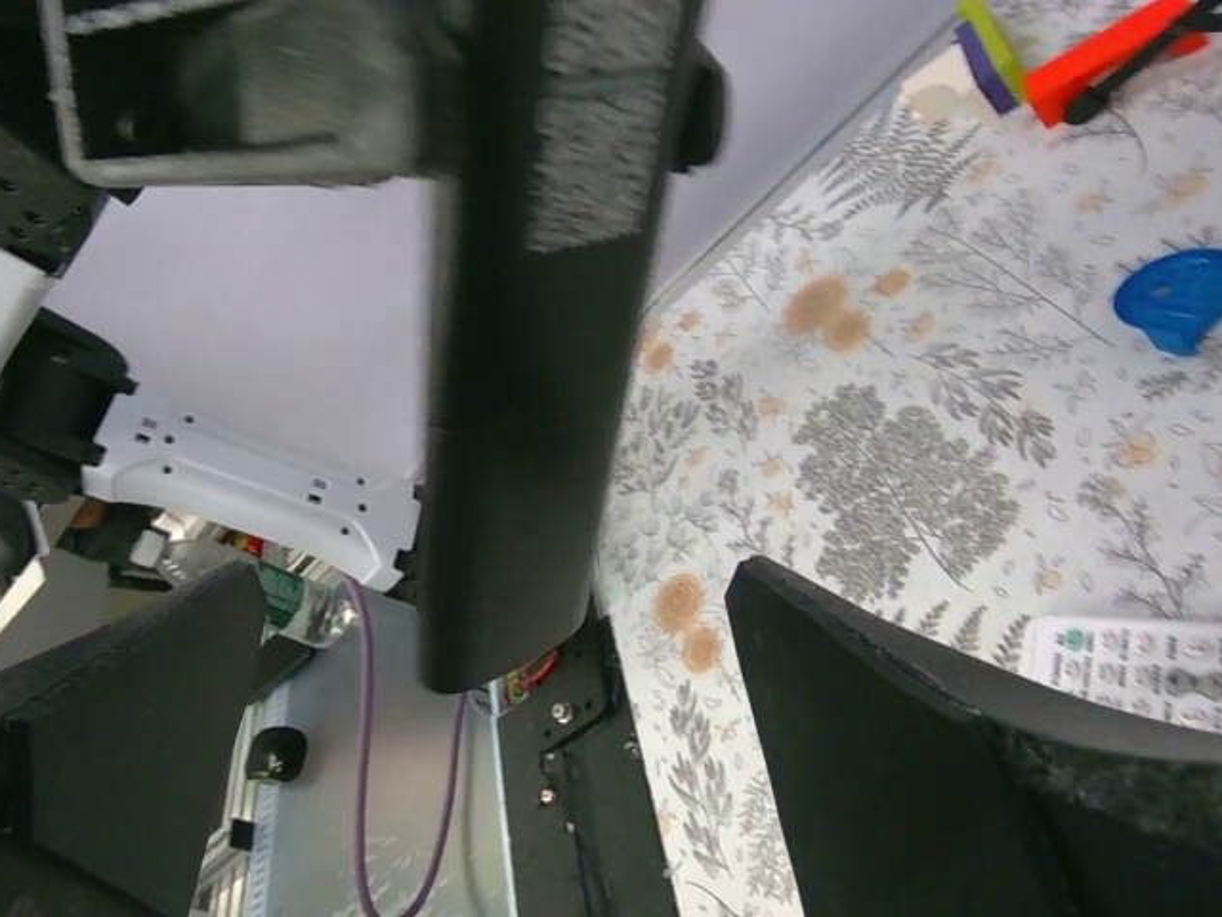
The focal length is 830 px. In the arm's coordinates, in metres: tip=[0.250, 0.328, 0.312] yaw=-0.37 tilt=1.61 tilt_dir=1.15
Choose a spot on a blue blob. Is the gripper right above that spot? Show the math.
Blue blob: pixel (1175, 297)
Spot straight below the gripper: (1145, 900)
Error right in the picture ≈ 0.127 m
Error up in the picture ≈ 0.214 m
Picture right, in the arm's axes = (cos(yaw), sin(yaw)) = (cos(-0.37), sin(-0.37)) = (0.932, -0.362)
Picture up, in the arm's axes = (-sin(yaw), cos(yaw)) = (0.362, 0.932)
Move = error right × picture right + error up × picture up = 0.127 × (0.932, -0.362) + 0.214 × (0.362, 0.932) = (0.196, 0.153) m
Target = tip + move = (0.250, 0.328) + (0.196, 0.153) = (0.446, 0.481) m
Distance to move = √(0.196² + 0.153²) = 0.249 m
Lined up (within 0.02 m)? 0.249 ≥ 0.02, so no
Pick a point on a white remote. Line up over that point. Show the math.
White remote: pixel (1203, 677)
Spot straight below the gripper: (1145, 900)
Error right in the picture ≈ 0.056 m
Error up in the picture ≈ 0.056 m
Picture right, in the arm's axes = (cos(yaw), sin(yaw)) = (cos(-0.37), sin(-0.37)) = (0.932, -0.362)
Picture up, in the arm's axes = (-sin(yaw), cos(yaw)) = (0.362, 0.932)
Move = error right × picture right + error up × picture up = 0.056 × (0.932, -0.362) + 0.056 × (0.362, 0.932) = (0.072, 0.032) m
Target = tip + move = (0.250, 0.328) + (0.072, 0.032) = (0.322, 0.360) m
Distance to move = √(0.072² + 0.032²) = 0.079 m
Lined up already (within 0.02 m)? 0.079 ≥ 0.02, so no
